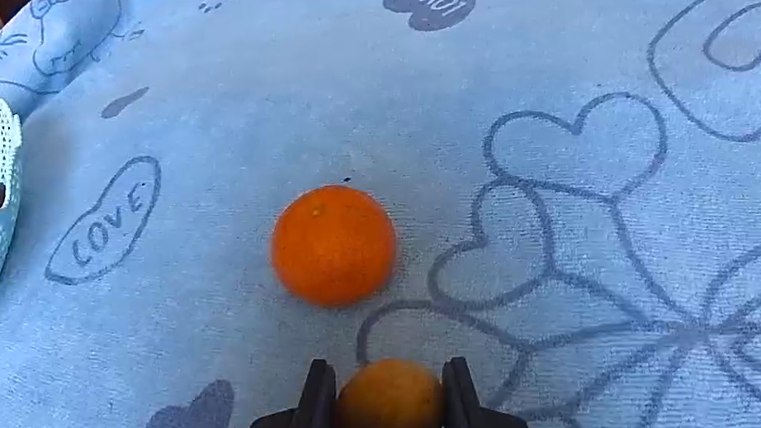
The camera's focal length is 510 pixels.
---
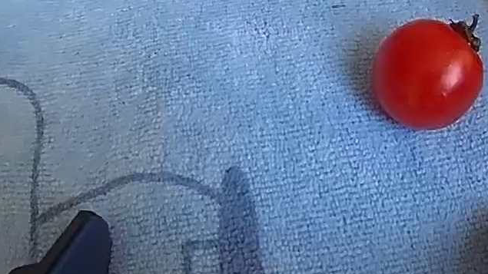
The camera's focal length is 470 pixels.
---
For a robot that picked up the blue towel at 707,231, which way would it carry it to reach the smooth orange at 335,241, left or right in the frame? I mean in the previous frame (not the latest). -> Left.
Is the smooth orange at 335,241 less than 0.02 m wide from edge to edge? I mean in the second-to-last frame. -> No.
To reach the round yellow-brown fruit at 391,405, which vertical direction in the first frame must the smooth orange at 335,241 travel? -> Down.
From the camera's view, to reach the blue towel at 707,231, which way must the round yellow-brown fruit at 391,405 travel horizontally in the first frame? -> Right.
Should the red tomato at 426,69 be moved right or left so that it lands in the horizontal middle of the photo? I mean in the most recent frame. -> Left.
